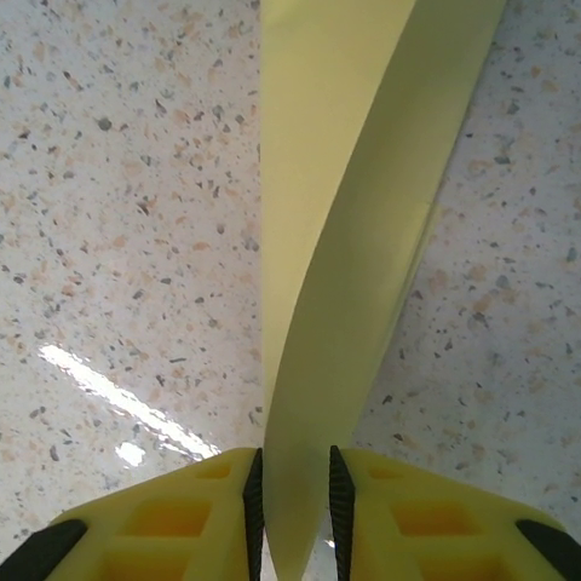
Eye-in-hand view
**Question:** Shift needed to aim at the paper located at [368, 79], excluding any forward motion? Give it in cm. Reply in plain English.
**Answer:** Needs 1.7 cm right and 6.9 cm up to point at the paper.

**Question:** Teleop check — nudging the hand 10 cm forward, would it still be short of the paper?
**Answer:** Nope

